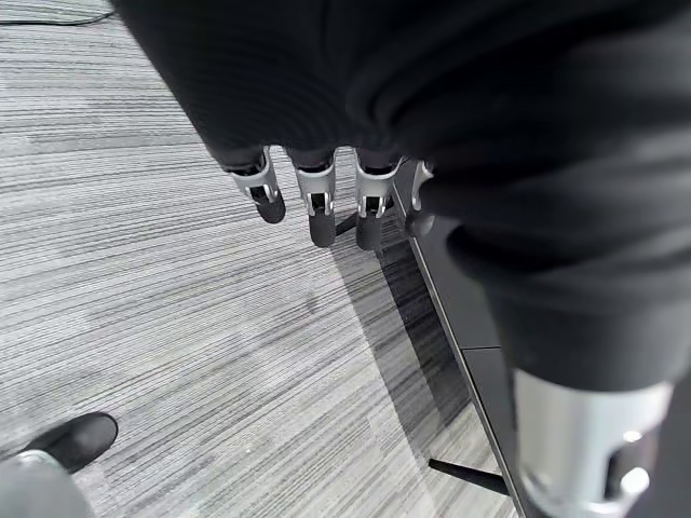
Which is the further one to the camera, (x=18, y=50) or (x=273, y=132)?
(x=18, y=50)

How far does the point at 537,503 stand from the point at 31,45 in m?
0.790

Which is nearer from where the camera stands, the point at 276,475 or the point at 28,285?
the point at 28,285

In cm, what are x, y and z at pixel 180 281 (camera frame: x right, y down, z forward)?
(-28.8, 0.3, 56.5)

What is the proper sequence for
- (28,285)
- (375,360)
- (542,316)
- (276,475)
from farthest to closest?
(375,360) > (276,475) > (28,285) > (542,316)

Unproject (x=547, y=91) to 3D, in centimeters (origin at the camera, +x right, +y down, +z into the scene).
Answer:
(2.6, -2.5, 4.5)

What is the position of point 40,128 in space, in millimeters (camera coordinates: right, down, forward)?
(-460, -221, 492)

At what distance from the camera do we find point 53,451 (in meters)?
0.430

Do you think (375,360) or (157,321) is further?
(375,360)

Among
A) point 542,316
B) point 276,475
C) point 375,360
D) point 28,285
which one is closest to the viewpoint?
point 542,316

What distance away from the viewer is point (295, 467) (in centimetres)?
62.5

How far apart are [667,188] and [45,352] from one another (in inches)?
24.54

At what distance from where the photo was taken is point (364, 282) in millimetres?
813

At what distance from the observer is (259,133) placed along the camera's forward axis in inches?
3.20

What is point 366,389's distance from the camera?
0.761m

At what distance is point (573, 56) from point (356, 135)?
0.044 m

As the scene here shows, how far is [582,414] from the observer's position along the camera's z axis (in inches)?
2.65

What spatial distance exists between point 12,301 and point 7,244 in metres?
0.080

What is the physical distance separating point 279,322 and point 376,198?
54.7cm

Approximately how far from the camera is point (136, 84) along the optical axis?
58.2cm

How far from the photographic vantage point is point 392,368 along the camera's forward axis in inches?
32.27

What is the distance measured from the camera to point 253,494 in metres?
0.572

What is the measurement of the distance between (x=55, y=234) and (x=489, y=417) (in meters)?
0.756
